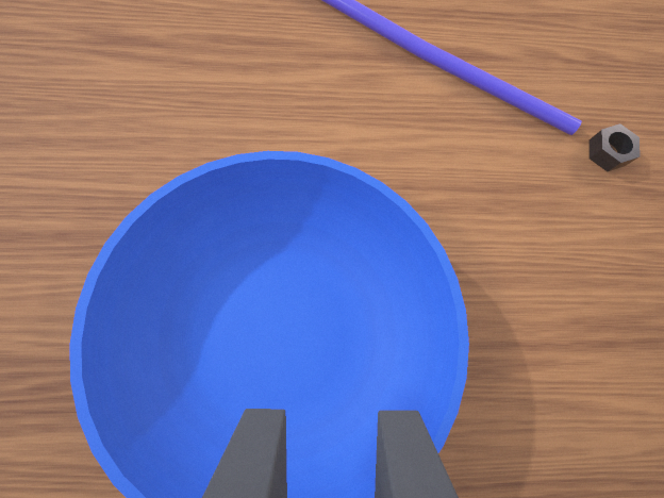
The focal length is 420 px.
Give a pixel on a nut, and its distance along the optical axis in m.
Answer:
(618, 143), 0.180 m

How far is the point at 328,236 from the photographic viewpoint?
0.15 meters

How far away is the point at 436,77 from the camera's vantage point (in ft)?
0.61

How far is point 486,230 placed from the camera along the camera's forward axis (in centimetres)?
16.7

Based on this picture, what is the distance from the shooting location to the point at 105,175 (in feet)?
0.53

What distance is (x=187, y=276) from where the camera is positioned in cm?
14.5

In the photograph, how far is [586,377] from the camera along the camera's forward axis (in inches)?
6.05

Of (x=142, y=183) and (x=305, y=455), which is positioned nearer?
(x=305, y=455)

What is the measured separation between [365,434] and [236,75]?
14.7 cm

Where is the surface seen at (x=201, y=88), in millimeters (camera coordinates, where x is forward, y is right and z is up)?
(175, -54, 66)

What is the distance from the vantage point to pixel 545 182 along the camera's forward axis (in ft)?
0.57

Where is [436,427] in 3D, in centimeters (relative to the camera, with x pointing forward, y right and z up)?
(11.8, 2.9, -5.0)

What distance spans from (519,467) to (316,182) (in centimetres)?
11.8

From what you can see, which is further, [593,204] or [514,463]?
[593,204]

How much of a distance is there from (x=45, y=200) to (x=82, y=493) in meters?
0.10

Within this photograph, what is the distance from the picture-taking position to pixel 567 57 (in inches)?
7.66

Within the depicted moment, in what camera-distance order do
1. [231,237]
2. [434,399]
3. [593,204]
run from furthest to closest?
1. [593,204]
2. [231,237]
3. [434,399]

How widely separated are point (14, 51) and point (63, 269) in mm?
97

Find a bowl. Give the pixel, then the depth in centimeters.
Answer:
(265, 327), 14.6 centimeters
